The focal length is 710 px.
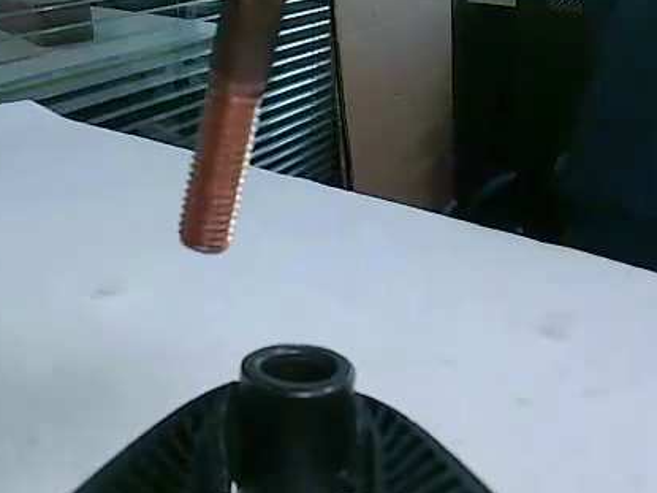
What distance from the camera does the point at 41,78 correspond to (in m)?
0.908

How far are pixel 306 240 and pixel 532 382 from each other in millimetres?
187

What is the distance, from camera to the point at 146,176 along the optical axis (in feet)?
1.850

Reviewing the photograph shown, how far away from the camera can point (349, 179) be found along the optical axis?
1305mm

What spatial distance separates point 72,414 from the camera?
0.310 metres

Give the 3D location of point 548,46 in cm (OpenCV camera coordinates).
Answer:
(18.1, -16.4, 60.4)

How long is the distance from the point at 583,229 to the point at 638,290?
0.097 m

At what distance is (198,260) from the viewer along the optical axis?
0.443 metres

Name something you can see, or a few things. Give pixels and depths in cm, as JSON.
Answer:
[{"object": "black sleeve", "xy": [292, 449], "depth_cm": 11.7}]

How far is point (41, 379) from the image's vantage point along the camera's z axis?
13.08 inches

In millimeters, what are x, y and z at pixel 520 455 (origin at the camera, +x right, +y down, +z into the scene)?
(80, 88, 295)

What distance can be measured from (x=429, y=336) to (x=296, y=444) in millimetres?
264

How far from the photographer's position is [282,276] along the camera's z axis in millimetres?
429

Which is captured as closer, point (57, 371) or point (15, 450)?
point (15, 450)

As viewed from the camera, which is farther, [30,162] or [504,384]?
[30,162]

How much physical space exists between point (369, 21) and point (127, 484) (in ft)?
3.925

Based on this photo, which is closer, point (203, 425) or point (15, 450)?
point (203, 425)

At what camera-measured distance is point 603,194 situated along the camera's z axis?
1.634ft
